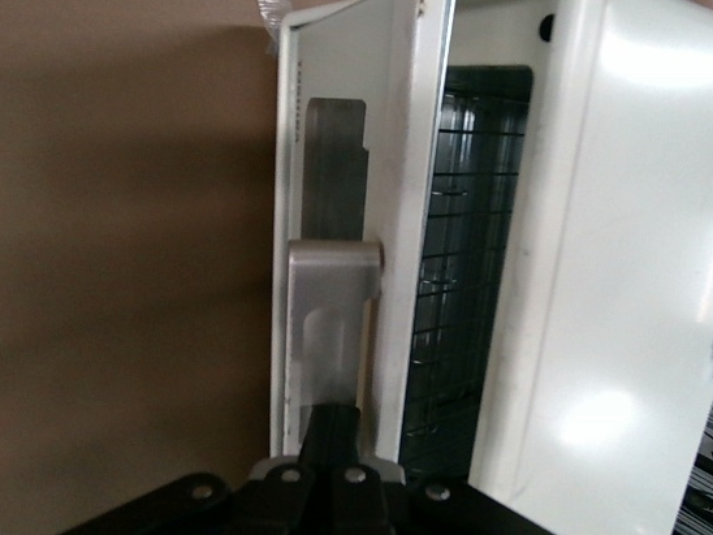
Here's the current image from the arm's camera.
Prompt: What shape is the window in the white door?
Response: Roughly rectangular with rounded corners

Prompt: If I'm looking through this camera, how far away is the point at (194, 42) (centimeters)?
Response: 26.9

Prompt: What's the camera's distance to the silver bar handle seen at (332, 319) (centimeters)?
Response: 14.1

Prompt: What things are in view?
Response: White appliance, open door, metal handle, wire grid, black gripper, brown surface

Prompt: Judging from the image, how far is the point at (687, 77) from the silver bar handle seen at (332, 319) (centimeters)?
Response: 14.6

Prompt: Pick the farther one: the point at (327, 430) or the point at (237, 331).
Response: point at (237, 331)

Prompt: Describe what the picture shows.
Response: A black gripper is at the handle of a partly open white appliance door, with a dark interior and wire grid visible through the gap and a plain brown surface to the left.

